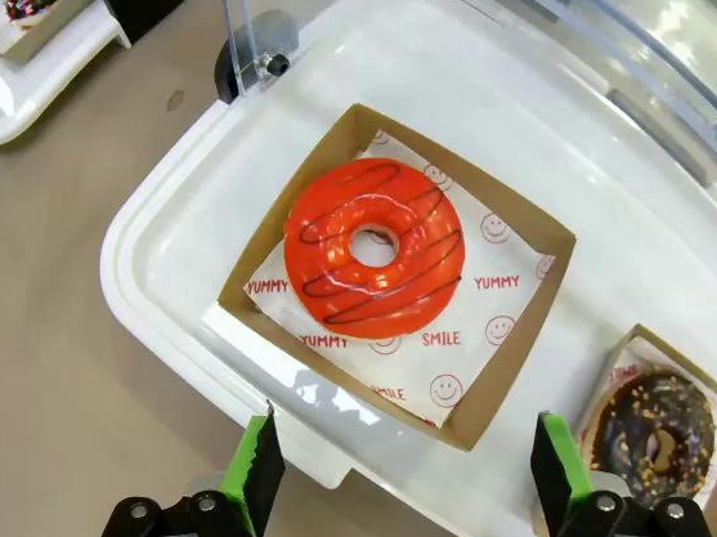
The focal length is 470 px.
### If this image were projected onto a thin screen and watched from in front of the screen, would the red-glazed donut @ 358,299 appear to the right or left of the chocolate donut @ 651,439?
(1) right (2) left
2

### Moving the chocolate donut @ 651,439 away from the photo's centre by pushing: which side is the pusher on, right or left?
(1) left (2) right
1

